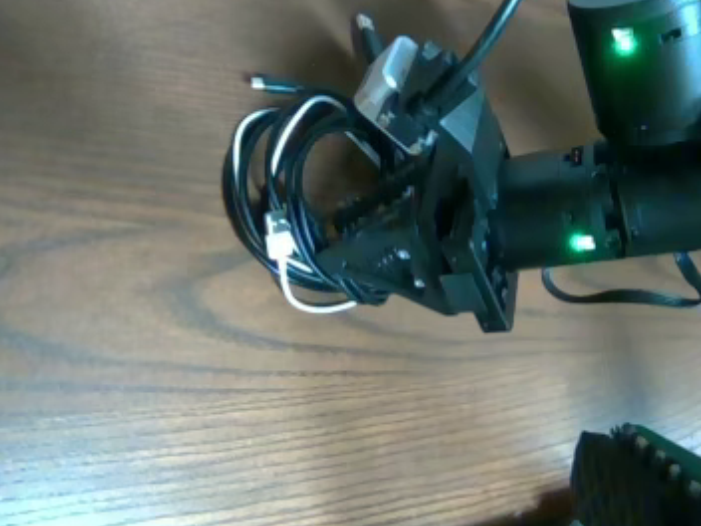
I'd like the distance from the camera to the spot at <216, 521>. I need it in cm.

about 35.1 cm

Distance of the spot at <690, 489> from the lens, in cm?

about 7.9 cm

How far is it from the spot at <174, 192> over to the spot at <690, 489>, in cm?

about 32.1 cm

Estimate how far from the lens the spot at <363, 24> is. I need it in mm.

about 450 mm

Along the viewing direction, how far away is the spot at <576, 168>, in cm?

about 29.4 cm

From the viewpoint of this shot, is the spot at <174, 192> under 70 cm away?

yep

